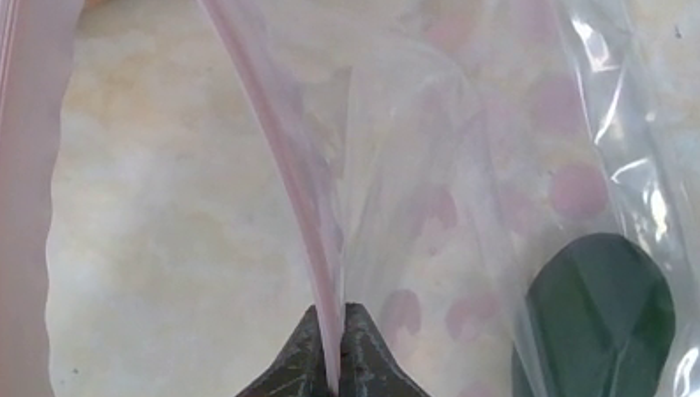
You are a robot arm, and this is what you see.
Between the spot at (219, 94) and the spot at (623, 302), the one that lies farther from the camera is the spot at (219, 94).
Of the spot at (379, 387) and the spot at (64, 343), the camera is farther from the spot at (64, 343).
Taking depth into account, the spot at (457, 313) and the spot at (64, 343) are 189mm apart.
